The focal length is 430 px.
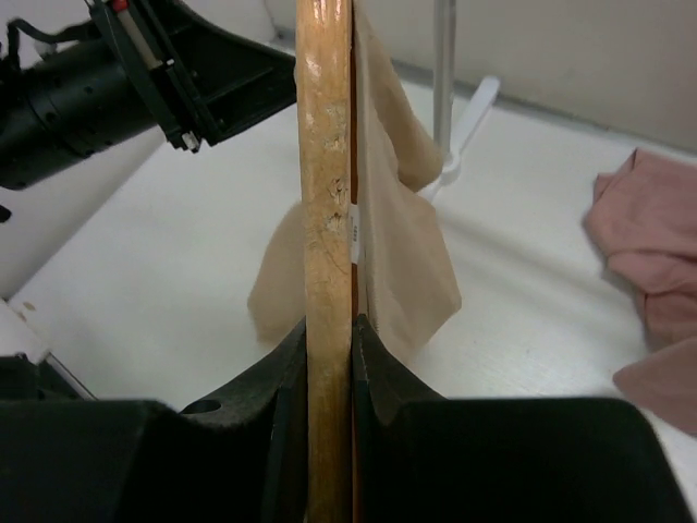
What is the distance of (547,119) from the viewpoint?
667 millimetres

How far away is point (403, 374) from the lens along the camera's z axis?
0.091 meters

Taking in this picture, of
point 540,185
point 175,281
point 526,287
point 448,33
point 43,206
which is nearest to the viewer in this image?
point 448,33

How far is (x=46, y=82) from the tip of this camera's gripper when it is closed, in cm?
21.5

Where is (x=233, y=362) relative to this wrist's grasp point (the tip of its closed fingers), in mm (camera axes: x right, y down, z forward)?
(-150, 111, 422)

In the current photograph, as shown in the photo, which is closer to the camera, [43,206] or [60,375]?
[60,375]

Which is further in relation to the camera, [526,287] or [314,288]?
[526,287]

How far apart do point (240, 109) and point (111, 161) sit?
24.46 inches

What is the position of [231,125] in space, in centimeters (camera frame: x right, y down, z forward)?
(-7.5, -8.8, 27.1)

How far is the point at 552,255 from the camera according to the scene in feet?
1.808

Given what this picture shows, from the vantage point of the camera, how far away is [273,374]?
0.091 meters

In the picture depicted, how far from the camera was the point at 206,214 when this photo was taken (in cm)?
70.5

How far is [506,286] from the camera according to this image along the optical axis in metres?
0.545

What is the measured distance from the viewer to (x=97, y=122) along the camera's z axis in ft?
0.796

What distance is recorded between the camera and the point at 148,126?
259 millimetres

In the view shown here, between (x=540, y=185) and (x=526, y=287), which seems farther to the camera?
(x=540, y=185)

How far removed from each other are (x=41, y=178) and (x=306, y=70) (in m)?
0.245

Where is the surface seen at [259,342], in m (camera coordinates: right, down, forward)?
(-0.121, 0.104, 0.573)

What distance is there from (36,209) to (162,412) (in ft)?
2.761

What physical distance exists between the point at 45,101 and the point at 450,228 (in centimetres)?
48.0

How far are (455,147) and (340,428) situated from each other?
59.2cm

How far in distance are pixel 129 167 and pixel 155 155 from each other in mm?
52

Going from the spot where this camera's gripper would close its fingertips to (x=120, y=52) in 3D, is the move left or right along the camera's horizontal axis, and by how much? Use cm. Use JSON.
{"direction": "left", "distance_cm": 11.2}

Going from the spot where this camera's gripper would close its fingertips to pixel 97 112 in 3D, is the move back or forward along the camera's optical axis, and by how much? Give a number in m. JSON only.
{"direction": "forward", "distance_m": 0.090}

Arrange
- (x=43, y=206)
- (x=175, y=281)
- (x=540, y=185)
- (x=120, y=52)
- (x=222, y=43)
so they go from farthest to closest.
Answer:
(x=43, y=206)
(x=175, y=281)
(x=540, y=185)
(x=222, y=43)
(x=120, y=52)

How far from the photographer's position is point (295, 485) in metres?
0.088

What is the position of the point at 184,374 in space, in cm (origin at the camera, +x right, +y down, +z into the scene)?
(-22.4, 14.8, 57.7)
